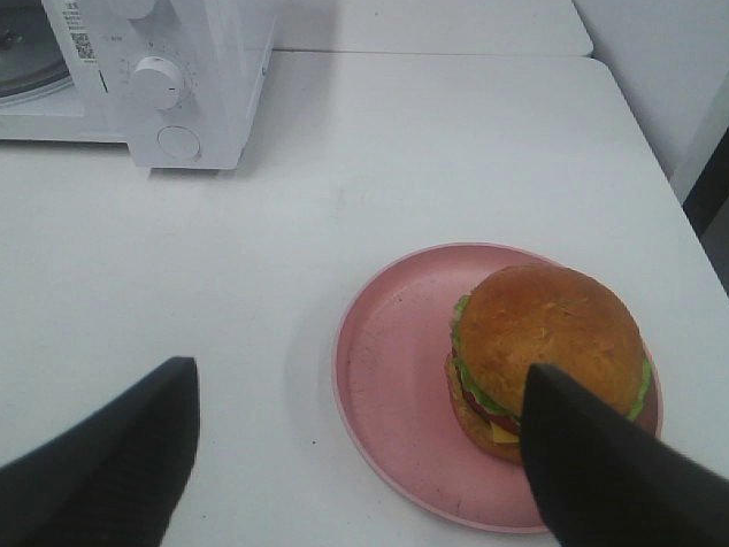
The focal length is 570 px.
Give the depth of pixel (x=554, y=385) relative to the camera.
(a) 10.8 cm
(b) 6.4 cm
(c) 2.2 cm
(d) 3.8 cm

a

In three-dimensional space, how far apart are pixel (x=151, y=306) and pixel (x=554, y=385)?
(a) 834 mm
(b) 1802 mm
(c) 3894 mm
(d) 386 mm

d

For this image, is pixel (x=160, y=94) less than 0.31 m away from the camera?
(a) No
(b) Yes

a

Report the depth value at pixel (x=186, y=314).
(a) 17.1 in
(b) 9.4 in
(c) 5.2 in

a

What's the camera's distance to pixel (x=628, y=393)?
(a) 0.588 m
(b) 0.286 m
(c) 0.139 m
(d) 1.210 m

b

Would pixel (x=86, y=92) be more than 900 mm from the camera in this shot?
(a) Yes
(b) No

b

